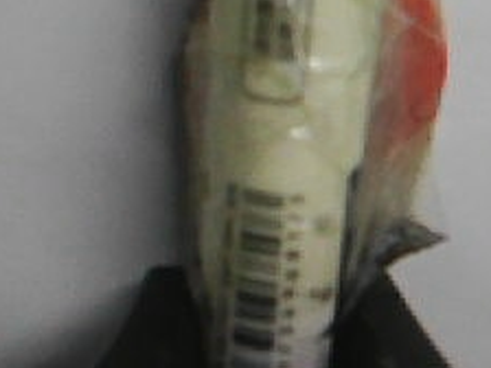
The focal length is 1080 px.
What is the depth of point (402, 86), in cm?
11.2
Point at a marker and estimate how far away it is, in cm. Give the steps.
Position in the image: (292, 44)
Opposite edges: (207, 77), (369, 91)
Size in pixels = sqrt((369 - 207)^2 + (91 - 77)^2) = 163 px
Physical size ≈ 1.5 cm
Distance = focal length * physical size / size in pixels = 1080 * 1.5 / 163 = 9.9 cm
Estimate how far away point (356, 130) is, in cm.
10.0
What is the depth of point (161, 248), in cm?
13.0
